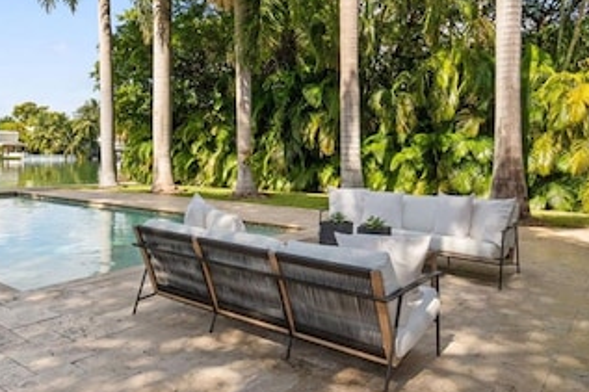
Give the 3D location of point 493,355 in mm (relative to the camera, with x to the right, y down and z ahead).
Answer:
(1405, 1132, 4021)

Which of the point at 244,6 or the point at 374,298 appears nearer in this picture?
the point at 374,298

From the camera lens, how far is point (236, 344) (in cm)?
403

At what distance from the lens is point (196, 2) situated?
60.7 feet

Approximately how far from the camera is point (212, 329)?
4240 millimetres

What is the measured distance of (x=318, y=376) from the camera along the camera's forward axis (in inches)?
140

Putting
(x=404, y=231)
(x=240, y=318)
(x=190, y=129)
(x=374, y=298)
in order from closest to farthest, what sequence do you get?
(x=374, y=298) < (x=240, y=318) < (x=404, y=231) < (x=190, y=129)

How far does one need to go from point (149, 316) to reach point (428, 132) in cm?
1079

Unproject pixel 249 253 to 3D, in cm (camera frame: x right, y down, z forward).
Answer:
(-31, 38, 357)

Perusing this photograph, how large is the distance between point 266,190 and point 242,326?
12248 mm

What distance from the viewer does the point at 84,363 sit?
11.7 ft

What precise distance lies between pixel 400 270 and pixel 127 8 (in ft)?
64.1

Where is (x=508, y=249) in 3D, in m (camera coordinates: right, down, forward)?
(2.30, 0.57, 6.06)

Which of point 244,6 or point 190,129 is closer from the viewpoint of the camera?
point 244,6

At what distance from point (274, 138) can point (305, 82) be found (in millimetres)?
1947

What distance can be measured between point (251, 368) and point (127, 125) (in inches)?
735

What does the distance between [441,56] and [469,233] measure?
8.02 meters

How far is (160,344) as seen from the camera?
396 cm

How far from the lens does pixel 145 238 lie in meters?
4.30

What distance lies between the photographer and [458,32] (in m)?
14.2

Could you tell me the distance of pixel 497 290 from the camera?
5731 millimetres

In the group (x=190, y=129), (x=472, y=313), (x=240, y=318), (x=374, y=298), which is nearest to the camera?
(x=374, y=298)

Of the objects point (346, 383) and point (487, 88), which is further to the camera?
point (487, 88)
